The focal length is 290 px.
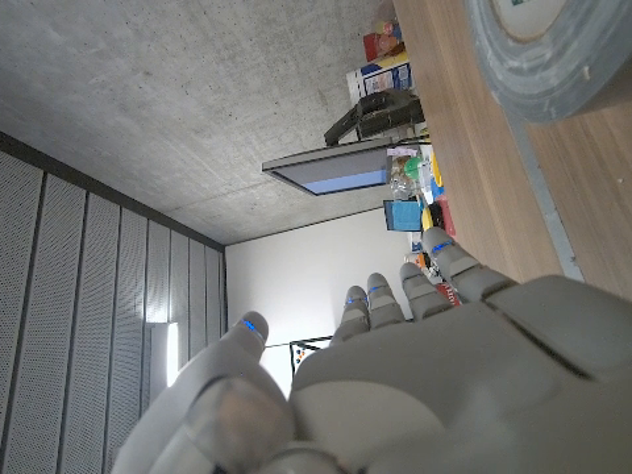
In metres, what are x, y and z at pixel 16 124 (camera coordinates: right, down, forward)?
(-1.218, -0.418, 1.172)

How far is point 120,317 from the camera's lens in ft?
5.053

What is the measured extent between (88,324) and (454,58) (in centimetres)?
173.5

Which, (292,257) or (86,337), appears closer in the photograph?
(86,337)

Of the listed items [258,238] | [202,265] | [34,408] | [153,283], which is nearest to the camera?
[34,408]

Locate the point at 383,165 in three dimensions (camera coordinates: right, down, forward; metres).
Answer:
(0.231, -0.224, 1.022)

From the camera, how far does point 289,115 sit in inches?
52.76

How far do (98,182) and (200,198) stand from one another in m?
0.543

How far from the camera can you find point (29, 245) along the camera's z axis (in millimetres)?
1210

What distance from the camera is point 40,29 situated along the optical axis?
2.883 feet

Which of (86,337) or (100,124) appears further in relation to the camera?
(86,337)

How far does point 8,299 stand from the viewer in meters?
1.103

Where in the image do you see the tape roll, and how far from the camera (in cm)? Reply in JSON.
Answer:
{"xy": [569, 53], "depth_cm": 9.9}

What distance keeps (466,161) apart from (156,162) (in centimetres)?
155.8

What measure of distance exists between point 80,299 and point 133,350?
0.389 meters

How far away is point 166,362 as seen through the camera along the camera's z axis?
164.4cm

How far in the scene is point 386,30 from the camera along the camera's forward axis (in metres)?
0.912

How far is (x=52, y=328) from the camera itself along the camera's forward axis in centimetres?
122.3
